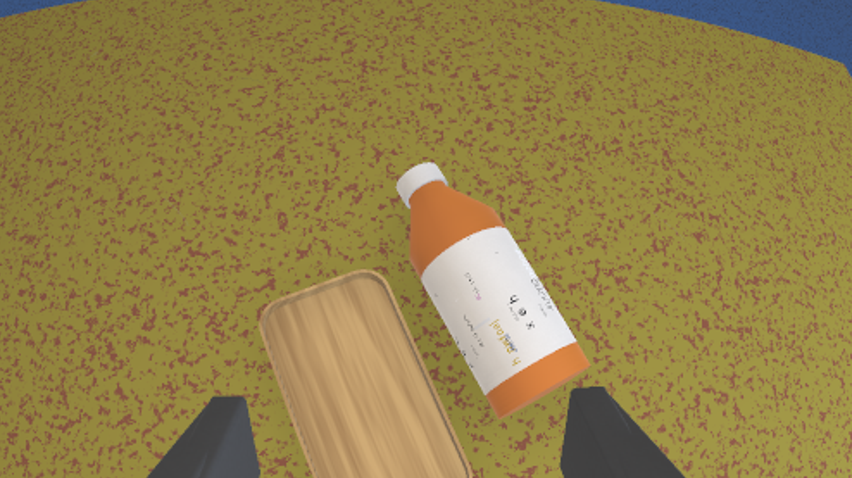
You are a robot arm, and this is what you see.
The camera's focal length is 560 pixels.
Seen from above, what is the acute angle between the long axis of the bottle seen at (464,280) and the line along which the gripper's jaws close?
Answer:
Around 64°.
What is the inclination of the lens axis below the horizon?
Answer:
Around 62°.
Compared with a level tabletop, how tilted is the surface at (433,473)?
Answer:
Around 0°.
